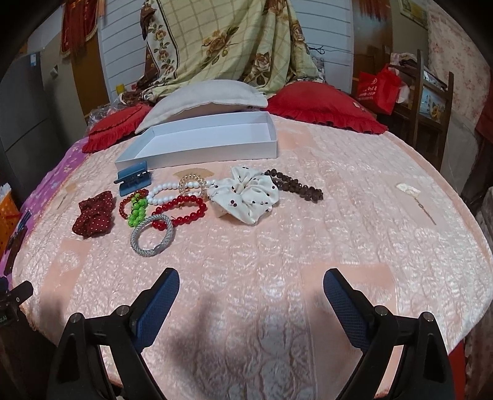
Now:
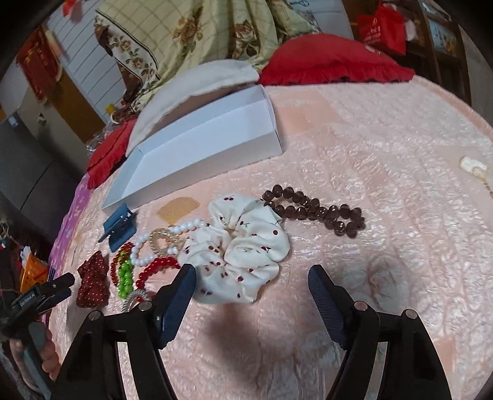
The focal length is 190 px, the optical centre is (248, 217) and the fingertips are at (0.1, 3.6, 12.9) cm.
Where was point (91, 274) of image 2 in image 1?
[97, 207]
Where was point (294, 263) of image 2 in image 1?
[280, 209]
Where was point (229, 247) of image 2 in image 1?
[245, 189]
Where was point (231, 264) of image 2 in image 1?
[245, 198]
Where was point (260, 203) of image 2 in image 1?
[264, 174]
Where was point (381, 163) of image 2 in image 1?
[338, 173]
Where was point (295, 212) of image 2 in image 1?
[283, 185]
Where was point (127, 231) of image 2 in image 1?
[140, 182]
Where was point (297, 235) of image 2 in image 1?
[282, 197]
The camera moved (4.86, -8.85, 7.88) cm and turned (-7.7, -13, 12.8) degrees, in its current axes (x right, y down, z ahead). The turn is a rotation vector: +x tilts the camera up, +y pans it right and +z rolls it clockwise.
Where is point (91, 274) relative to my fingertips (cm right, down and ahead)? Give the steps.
Match in image 1: (97, 207)
Lens distortion: too large to triangulate
Estimated depth ≈ 19.6 cm
Right of the camera ≈ -22.6 cm
Down from the camera ≈ 8.1 cm
From the fingertips = (right, down, depth) - fingertips = (-22.6, 8.1, 19.6) - (0.1, 3.6, 12.9) = (-22.7, 4.5, 6.7) cm
Is that point where the fingertips would close? no
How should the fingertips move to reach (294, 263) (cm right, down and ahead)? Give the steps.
Match in image 1: (280, 209)
Lens distortion: small
Without the rotation = (280, 209) rotated by (7.7, 13, -12.8) degrees = (322, 169)
Disparity in y = 169 - 263 = -94 px
Pixels from centre = 169 - 217 = -48 px
Depth = (focal length · move down - pixels from centre · move ahead) / disparity = (190 · (-8.85) - (-48) · 7.88) / (-94) = (-1681.5 - (-378.24)) / (-94) = -1303.26 / (-94) = 13.9 cm
Right of the camera ≈ 3.5 cm
Down from the camera ≈ 3.4 cm
From the fingertips = (right, down, depth) - fingertips = (3.5, 3.4, 13.9) - (0.1, 3.6, 12.9) = (3.4, -0.2, 1.0) cm
Is that point where the fingertips would close? maybe
